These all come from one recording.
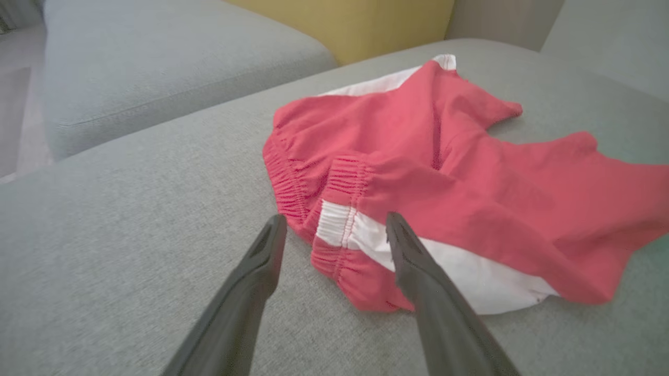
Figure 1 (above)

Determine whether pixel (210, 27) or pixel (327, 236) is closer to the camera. pixel (327, 236)
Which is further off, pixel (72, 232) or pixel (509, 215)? pixel (72, 232)
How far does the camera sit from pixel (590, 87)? approx. 35.5cm
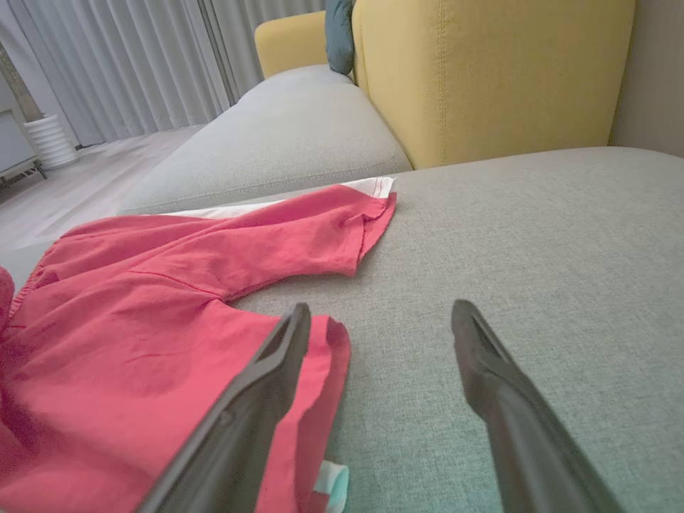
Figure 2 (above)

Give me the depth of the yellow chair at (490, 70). approx. 48.8cm
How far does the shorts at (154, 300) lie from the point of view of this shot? approx. 21.8cm
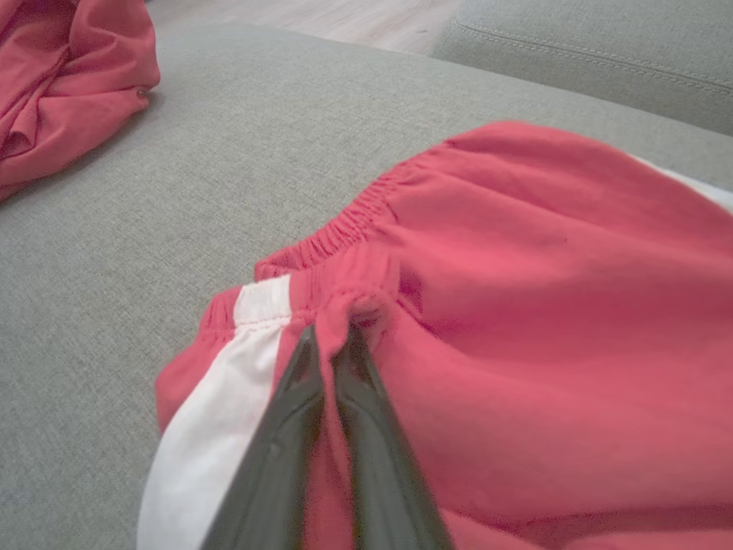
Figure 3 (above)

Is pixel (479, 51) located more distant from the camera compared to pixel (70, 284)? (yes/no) yes
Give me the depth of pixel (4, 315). approx. 15.1cm
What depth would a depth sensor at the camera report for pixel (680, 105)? approx. 35.6cm
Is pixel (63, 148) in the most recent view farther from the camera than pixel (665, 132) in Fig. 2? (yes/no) no
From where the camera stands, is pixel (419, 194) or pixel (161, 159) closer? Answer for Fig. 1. pixel (419, 194)
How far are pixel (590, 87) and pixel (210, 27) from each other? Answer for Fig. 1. approx. 70.4cm
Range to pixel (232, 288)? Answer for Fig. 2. approx. 24.2cm
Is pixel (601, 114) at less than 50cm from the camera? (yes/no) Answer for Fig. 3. yes
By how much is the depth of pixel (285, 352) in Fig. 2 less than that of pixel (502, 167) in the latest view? 5.4cm
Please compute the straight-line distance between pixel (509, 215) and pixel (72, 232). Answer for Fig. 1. approx. 27.2cm
